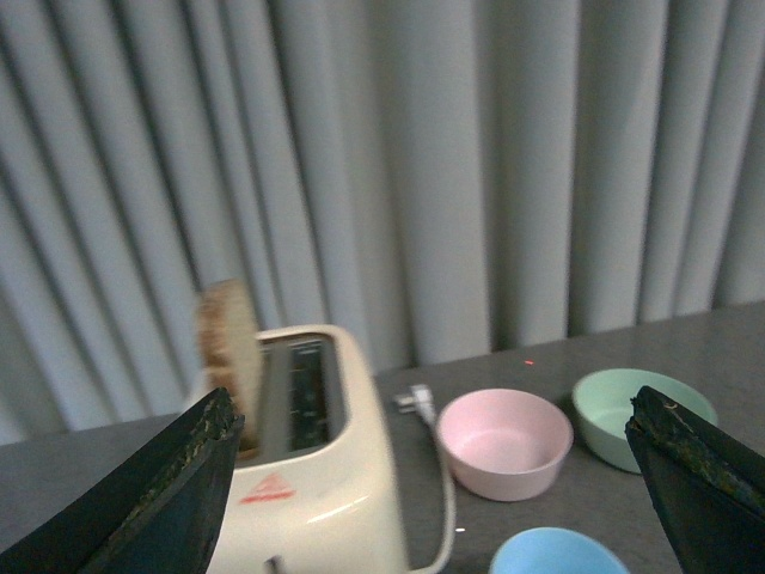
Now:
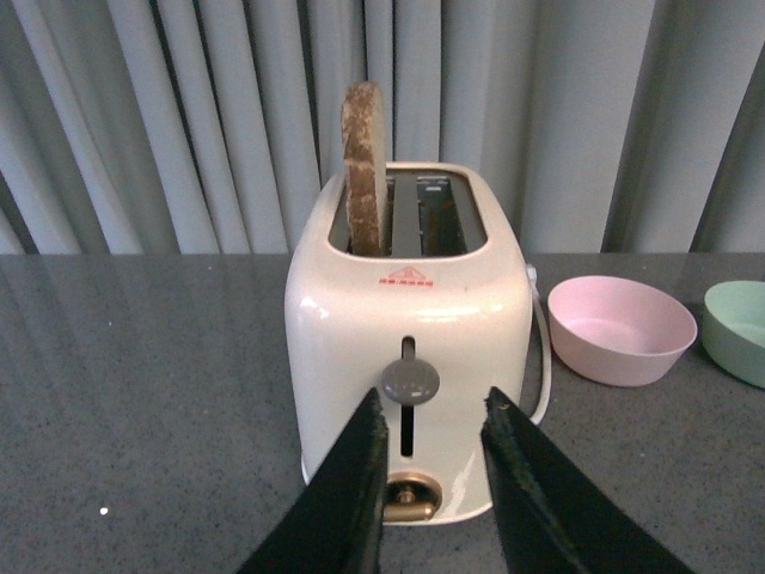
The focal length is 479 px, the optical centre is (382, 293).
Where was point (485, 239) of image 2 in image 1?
[349, 419]
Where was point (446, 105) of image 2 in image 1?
[319, 251]
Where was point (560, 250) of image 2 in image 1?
[452, 358]
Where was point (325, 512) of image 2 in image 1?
on the gripper
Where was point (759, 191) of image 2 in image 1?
[604, 280]
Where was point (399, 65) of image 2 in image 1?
[269, 224]
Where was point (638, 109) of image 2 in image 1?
[490, 228]
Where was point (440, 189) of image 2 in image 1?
[315, 351]
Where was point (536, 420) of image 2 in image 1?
[442, 560]
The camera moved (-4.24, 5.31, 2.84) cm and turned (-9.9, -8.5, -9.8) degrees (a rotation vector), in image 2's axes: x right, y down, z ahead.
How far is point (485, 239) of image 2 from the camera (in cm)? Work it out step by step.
Same point in image 1: (349, 419)
Lens distortion: small
Without the rotation = (349, 419) rotated by (9.9, 8.5, 9.8) degrees = (407, 332)
Disparity in y = 332 − 239 = 93 px
Pixels from centre = 332 − 293 = 39 px
Depth = (focal length × move down − pixels from centre × move ahead) ÷ disparity = (479 × 5.31 − 39 × 2.84) ÷ 93 = (2543.49 − 110.76) ÷ 93 = 2432.73 ÷ 93 = 26.2 cm
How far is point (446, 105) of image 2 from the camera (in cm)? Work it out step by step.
Same point in image 1: (319, 251)
Lens distortion: small
Without the rotation = (319, 251) rotated by (9.9, 8.5, 9.8) degrees = (405, 162)
Disparity in y = 162 − 105 = 57 px
Pixels from centre = 162 − 293 = -131 px
Depth = (focal length × move down − pixels from centre × move ahead) ÷ disparity = (479 × 5.31 − (-131) × 2.84) ÷ 57 = (2543.49 − (-372.04)) ÷ 57 = 2915.53 ÷ 57 = 51.1 cm
